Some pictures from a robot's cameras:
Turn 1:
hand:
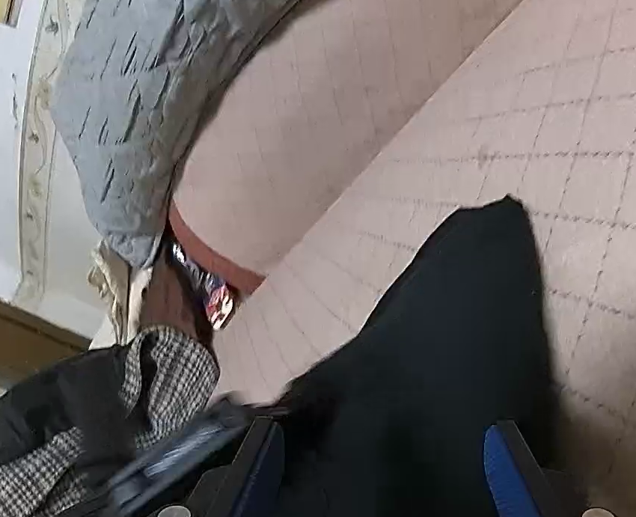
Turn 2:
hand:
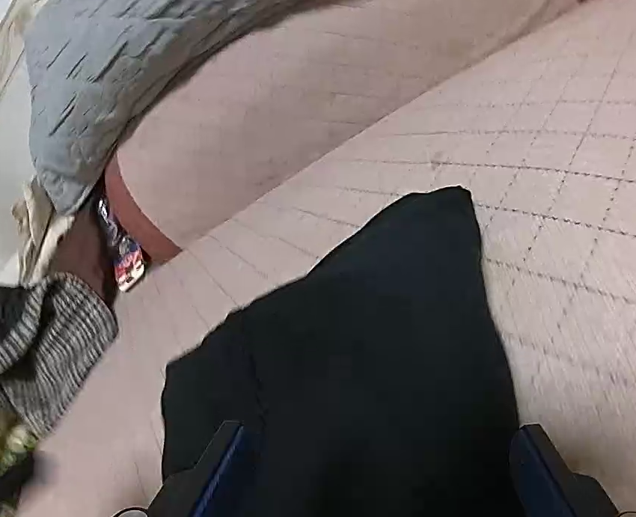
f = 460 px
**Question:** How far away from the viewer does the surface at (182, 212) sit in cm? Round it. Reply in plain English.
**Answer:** It's 64 cm away.

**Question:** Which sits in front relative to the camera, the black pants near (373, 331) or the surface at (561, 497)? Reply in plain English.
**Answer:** The surface at (561, 497) is nearer the lens.

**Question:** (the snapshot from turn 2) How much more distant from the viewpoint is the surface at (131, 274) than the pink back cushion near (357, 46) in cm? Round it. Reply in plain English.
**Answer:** That's about 25 cm.

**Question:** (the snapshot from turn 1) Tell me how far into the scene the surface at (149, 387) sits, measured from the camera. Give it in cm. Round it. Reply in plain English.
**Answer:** The camera is 72 cm from the surface at (149, 387).

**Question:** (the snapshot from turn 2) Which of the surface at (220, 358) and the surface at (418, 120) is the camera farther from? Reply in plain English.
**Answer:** The surface at (418, 120) is further.

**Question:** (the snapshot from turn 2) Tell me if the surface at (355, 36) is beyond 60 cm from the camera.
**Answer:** No.

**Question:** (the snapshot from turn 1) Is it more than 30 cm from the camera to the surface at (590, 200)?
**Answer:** No.

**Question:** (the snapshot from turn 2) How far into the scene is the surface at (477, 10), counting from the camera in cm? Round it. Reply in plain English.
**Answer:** It's roughly 41 cm from the lens.

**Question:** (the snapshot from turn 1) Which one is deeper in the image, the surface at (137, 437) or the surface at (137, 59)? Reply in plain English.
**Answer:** Probably the surface at (137, 437).

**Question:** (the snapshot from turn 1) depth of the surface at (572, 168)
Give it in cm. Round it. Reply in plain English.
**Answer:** Looks like 19 cm.

